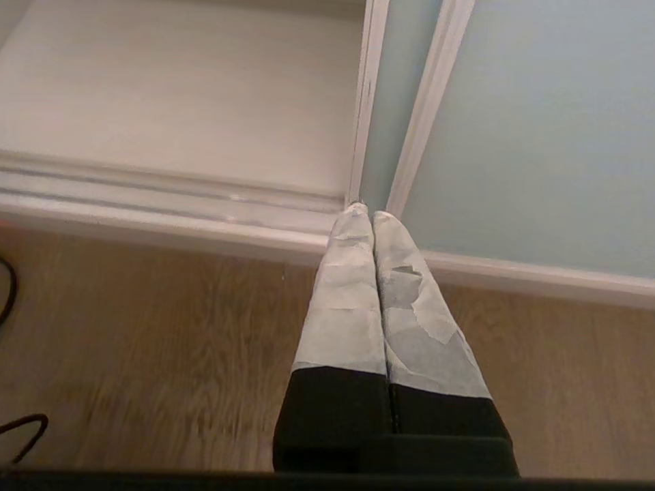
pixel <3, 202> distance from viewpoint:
709 mm
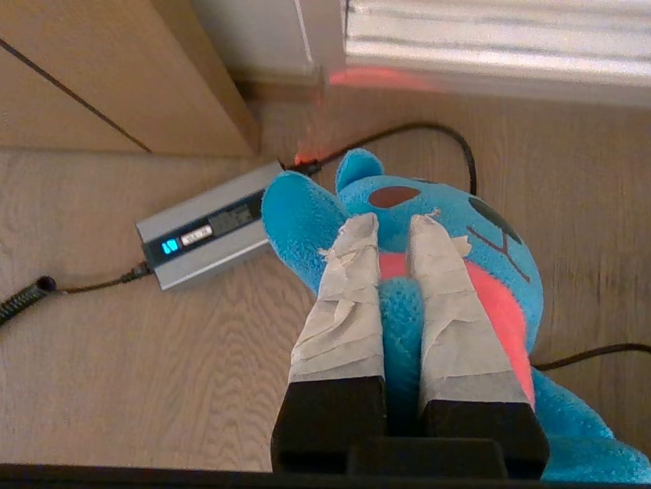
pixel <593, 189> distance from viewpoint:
617 mm
